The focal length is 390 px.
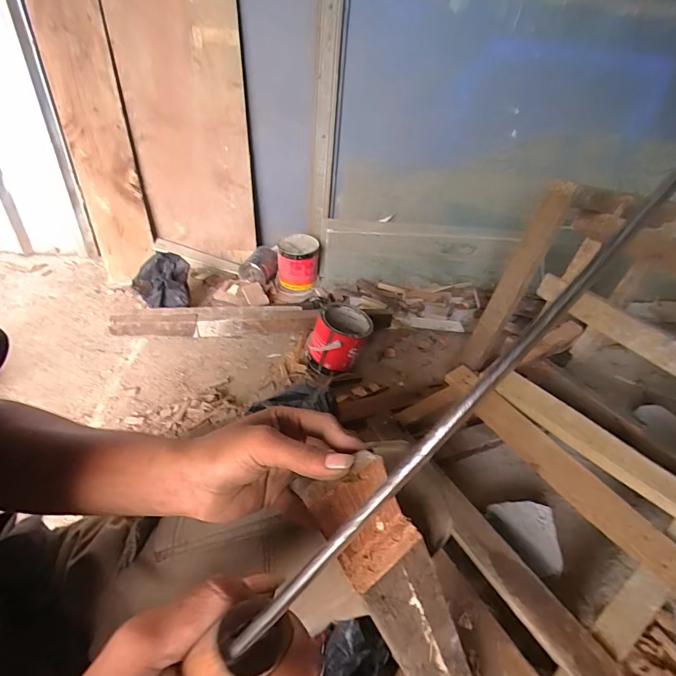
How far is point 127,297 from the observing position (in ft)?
4.599

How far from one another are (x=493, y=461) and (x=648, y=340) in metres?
0.412

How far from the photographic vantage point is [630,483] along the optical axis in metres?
0.696

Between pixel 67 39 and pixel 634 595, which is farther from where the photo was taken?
pixel 67 39

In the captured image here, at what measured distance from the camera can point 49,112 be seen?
4.218ft

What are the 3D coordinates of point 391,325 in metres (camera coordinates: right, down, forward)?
(0.178, -0.041, 1.292)

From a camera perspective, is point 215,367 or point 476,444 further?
point 215,367

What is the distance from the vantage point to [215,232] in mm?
1471

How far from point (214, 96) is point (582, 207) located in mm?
1090

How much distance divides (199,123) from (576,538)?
5.082 feet

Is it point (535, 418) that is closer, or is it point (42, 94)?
point (535, 418)

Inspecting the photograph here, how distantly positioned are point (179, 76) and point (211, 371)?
924mm

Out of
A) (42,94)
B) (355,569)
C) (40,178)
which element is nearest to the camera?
(355,569)

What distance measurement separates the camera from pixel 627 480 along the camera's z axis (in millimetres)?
700

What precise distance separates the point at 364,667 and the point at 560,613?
298mm

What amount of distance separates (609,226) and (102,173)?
1.438 metres

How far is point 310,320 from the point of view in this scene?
1209mm

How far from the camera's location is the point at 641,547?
0.621m

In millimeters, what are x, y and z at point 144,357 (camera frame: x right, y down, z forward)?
(-556, 57, 1118)

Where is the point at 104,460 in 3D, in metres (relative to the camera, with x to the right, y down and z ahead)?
(-0.174, 0.092, 0.291)

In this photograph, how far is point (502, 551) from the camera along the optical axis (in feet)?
2.093

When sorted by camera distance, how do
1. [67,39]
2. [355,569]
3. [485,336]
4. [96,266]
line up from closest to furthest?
[355,569]
[485,336]
[67,39]
[96,266]

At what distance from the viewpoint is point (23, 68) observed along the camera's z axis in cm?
123.2
